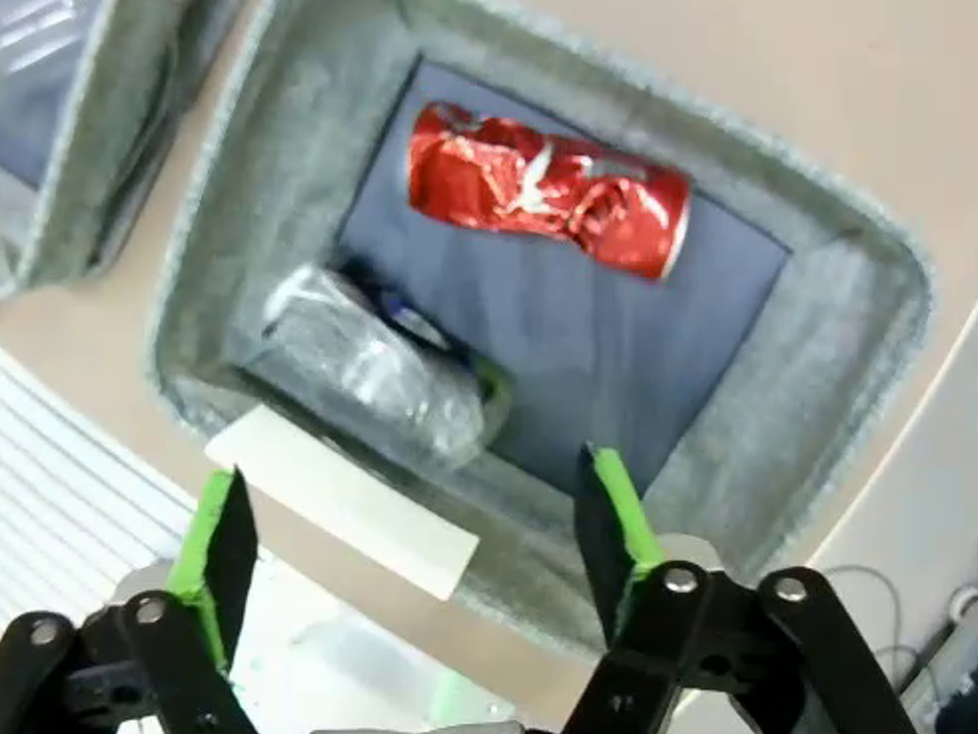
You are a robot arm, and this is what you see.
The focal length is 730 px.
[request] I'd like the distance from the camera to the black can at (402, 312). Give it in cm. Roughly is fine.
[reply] 36 centimetres
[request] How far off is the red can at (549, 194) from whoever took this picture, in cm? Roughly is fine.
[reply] 29 centimetres
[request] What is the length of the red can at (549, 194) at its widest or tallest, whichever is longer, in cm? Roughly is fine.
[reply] 12 centimetres
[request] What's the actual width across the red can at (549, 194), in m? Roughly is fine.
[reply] 0.04 metres
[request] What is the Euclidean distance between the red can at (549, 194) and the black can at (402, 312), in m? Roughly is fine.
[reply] 0.11 metres
